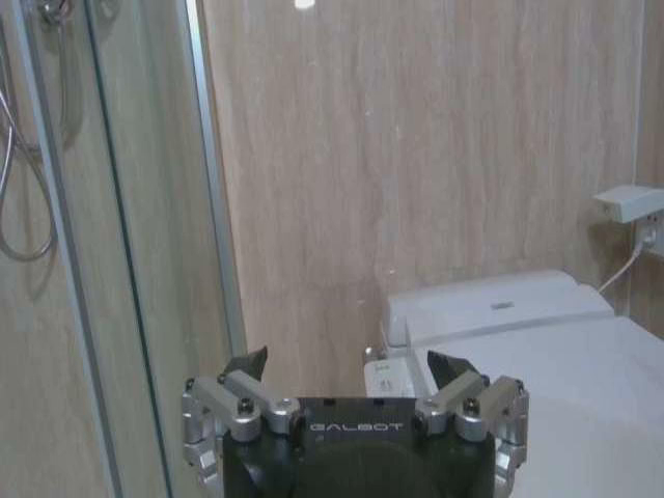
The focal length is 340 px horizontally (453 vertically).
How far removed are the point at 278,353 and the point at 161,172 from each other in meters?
0.44

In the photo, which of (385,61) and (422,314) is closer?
(422,314)

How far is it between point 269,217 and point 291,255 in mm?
92

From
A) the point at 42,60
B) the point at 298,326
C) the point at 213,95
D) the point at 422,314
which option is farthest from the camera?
the point at 298,326

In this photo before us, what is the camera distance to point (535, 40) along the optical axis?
2.684 ft

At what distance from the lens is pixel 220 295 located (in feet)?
2.80

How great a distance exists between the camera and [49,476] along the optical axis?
93.1 centimetres

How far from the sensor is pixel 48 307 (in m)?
0.87

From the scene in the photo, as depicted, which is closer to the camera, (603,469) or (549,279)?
(603,469)

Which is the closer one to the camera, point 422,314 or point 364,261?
point 422,314

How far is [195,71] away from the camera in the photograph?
77.2 cm

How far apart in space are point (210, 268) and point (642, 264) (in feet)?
3.59

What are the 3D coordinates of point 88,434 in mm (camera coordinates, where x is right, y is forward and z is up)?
(-681, 923, -372)

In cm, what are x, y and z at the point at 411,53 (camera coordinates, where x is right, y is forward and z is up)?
(18.2, 81.3, 36.4)

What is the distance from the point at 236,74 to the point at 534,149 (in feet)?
2.48

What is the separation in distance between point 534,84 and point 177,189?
2.904 feet

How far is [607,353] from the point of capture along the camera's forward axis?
1.753ft

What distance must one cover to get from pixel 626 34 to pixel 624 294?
1.607ft

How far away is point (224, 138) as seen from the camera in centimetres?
82.7

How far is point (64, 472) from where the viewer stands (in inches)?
36.67

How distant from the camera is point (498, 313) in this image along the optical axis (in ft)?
2.08

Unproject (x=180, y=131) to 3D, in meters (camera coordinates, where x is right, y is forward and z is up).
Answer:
(-0.362, 0.779, 0.214)

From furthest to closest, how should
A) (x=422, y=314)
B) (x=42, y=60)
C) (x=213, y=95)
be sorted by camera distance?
(x=213, y=95), (x=422, y=314), (x=42, y=60)
